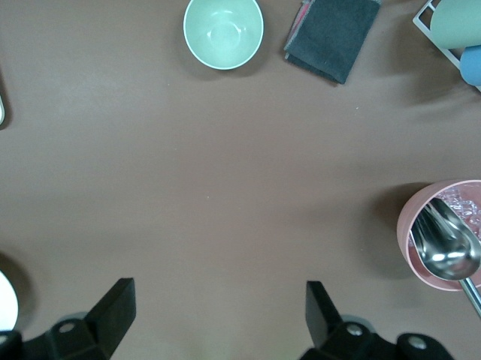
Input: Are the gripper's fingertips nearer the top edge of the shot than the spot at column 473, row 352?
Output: Yes.
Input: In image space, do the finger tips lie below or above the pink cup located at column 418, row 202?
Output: The finger tips appear below the pink cup located at column 418, row 202 in the photo.
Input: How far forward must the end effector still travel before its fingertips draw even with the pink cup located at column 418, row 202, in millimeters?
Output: Approximately 312 mm.
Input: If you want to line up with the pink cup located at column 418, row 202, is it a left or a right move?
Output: I'm going with right.
